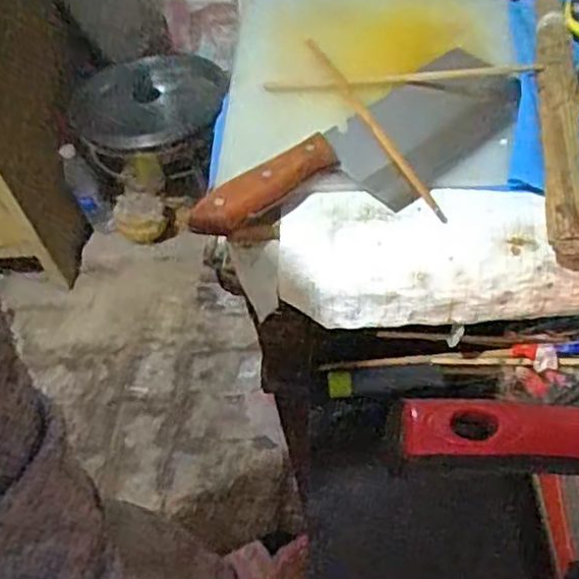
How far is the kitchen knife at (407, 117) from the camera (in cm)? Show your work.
Edges: (219, 236), (507, 68)
True size across the view ≈ 25.5 cm
Size in the image = √((507 − 219)² + (236 − 68)²) = 333 px
Focal length ≈ 690 px
Distance = focal length × true size ÷ size in the image = 690 × 25.5 ÷ 333 = 52.8 cm
